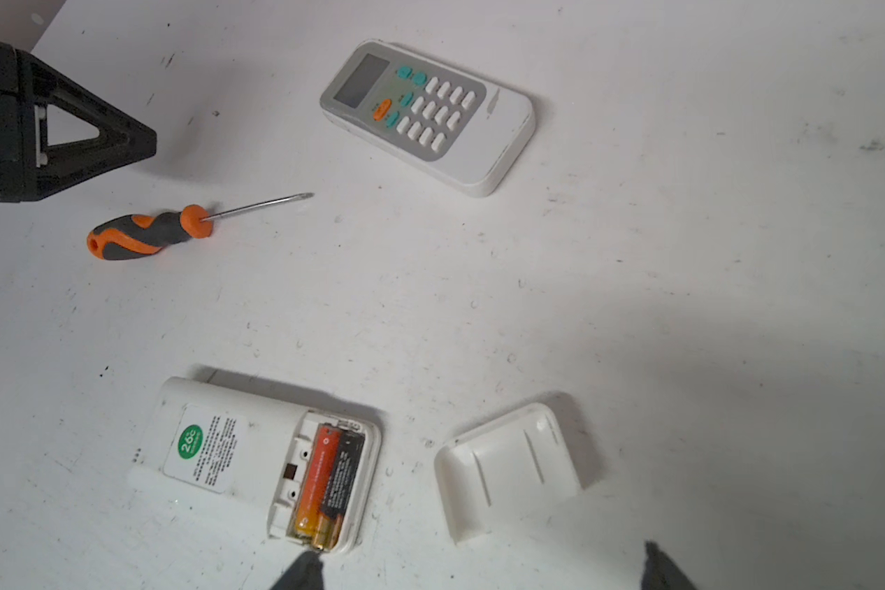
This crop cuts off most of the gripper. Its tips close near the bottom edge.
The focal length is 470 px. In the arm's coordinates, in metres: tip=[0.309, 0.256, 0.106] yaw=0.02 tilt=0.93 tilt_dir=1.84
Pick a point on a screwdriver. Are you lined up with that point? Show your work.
Screwdriver: pixel (128, 237)
Where the gripper would land if lowered straight down: (554, 553)
Error right in the image ≈ -0.247 m
Error up in the image ≈ 0.160 m
Image right, in the arm's axes = (cos(yaw), sin(yaw)) = (cos(0.02), sin(0.02)) = (1.000, 0.020)
Image up, in the arm's axes = (-sin(yaw), cos(yaw)) = (-0.020, 1.000)
Move = error right · image right + error up · image up = -0.247 · (1.000, 0.020) + 0.160 · (-0.020, 1.000) = (-0.250, 0.155) m
Goal = tip + move = (0.309, 0.256) + (-0.250, 0.155) = (0.059, 0.411) m
Length of the move = √((-0.250)² + 0.155²) = 0.294 m
Lined up (within 0.02 m)? 0.294 ≥ 0.02, so no
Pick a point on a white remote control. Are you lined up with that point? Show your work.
White remote control: pixel (454, 124)
Where the gripper would land if lowered straight down: (554, 553)
Error right in the image ≈ -0.037 m
Error up in the image ≈ 0.188 m
Image right, in the arm's axes = (cos(yaw), sin(yaw)) = (cos(0.02), sin(0.02)) = (1.000, 0.020)
Image up, in the arm's axes = (-sin(yaw), cos(yaw)) = (-0.020, 1.000)
Move = error right · image right + error up · image up = -0.037 · (1.000, 0.020) + 0.188 · (-0.020, 1.000) = (-0.041, 0.187) m
Goal = tip + move = (0.309, 0.256) + (-0.041, 0.187) = (0.268, 0.443) m
Length of the move = √((-0.041)² + 0.187²) = 0.191 m
Lined up (within 0.02 m)? 0.191 ≥ 0.02, so no
